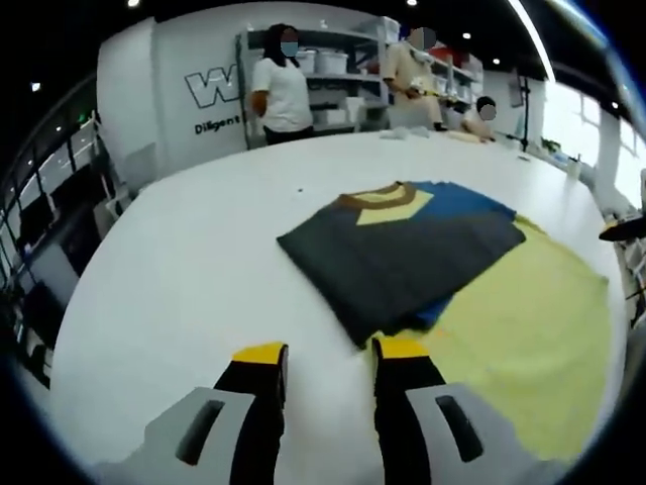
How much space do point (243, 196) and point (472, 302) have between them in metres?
0.381

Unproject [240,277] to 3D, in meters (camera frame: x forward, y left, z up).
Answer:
(0.195, 0.084, -0.034)

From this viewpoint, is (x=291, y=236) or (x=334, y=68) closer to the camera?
(x=291, y=236)

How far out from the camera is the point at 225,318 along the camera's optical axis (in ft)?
0.509

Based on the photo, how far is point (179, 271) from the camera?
0.207 metres

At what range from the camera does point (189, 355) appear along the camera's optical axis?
0.124 m

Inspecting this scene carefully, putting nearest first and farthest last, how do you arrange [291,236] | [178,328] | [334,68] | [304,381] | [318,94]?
[304,381] → [178,328] → [291,236] → [334,68] → [318,94]

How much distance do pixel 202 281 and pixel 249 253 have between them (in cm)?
6.2

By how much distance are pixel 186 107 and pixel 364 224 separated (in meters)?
2.490

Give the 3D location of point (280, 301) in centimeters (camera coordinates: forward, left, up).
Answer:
(17.0, 3.9, -4.9)

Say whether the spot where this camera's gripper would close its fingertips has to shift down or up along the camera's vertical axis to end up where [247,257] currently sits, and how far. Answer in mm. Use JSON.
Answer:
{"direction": "up", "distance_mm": 34}

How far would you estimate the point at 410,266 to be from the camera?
0.183 meters

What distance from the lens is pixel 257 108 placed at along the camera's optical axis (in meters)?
1.170

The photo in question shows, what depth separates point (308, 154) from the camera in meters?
0.615

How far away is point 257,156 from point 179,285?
598 millimetres

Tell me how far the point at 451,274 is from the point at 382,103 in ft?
8.290

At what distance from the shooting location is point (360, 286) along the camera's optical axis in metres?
0.167

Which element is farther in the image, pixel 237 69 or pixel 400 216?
pixel 237 69

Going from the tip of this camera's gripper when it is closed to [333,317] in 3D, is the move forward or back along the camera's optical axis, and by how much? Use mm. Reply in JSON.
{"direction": "forward", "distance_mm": 29}

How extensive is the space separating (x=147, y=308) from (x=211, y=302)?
0.281ft

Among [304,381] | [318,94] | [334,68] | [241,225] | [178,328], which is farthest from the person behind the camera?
[318,94]

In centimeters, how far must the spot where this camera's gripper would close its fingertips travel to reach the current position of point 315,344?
2.4

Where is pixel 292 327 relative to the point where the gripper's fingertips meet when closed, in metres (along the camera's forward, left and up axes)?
(0.024, 0.024, -0.013)

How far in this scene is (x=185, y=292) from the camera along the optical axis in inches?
7.07

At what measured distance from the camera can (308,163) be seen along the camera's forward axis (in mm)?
518

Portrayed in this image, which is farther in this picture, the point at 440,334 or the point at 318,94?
the point at 318,94

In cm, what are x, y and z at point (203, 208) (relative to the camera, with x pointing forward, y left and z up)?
(34.6, 22.9, 6.2)
